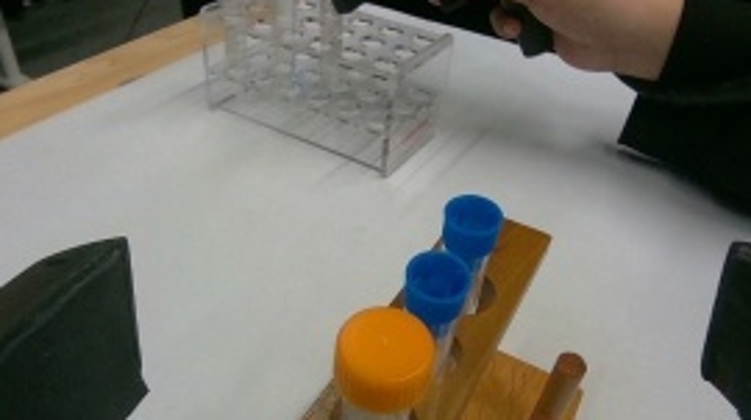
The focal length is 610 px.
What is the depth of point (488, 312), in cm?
19.1
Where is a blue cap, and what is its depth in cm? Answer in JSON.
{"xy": [435, 271], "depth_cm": 15.4}
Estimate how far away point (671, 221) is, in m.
0.38
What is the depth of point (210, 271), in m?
0.32
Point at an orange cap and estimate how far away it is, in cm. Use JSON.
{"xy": [382, 343], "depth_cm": 12.7}
